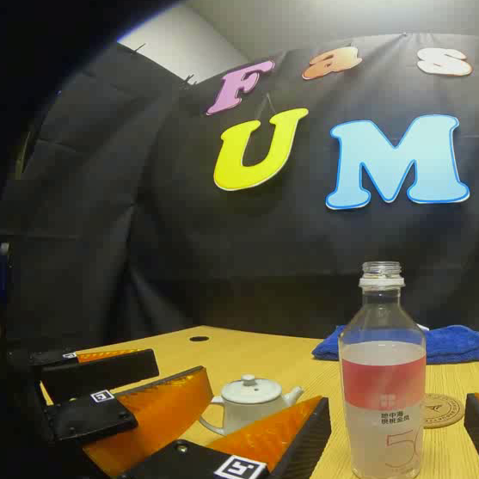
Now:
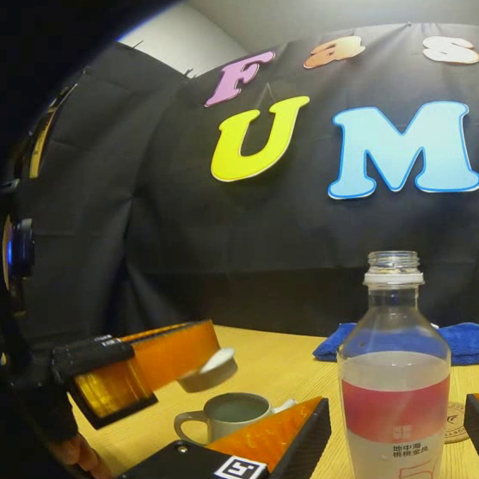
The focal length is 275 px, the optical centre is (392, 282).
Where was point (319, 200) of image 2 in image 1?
[317, 210]
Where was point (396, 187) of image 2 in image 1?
[389, 198]
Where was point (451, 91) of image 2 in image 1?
[442, 104]
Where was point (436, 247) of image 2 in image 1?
[425, 254]
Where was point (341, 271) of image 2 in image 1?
[338, 277]
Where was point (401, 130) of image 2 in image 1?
[394, 143]
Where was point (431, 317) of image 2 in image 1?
[418, 317]
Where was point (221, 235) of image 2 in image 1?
[223, 241]
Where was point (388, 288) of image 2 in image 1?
[376, 289]
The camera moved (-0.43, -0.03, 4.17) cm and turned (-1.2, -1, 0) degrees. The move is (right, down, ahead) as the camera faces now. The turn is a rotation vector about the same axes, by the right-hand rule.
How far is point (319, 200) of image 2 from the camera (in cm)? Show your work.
Same point in image 1: (317, 210)
Lens distortion: too large to triangulate
Depth ≈ 57.7 cm
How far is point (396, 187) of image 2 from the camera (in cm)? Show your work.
Same point in image 1: (389, 198)
Lens distortion: too large to triangulate
Depth ≈ 55.8 cm
